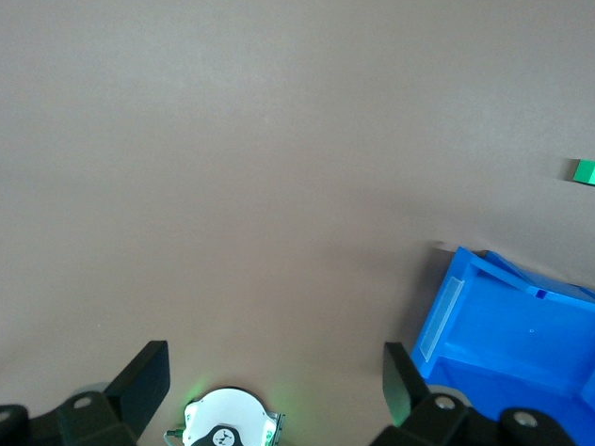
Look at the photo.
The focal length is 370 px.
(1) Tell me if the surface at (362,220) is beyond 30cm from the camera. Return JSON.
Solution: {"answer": true}
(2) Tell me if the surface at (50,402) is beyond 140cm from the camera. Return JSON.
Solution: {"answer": false}
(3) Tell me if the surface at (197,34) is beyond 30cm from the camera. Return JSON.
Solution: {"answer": true}
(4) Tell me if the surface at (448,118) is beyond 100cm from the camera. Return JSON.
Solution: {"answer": false}
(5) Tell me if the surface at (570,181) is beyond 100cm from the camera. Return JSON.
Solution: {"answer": false}
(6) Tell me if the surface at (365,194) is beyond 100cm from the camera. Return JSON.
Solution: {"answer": false}
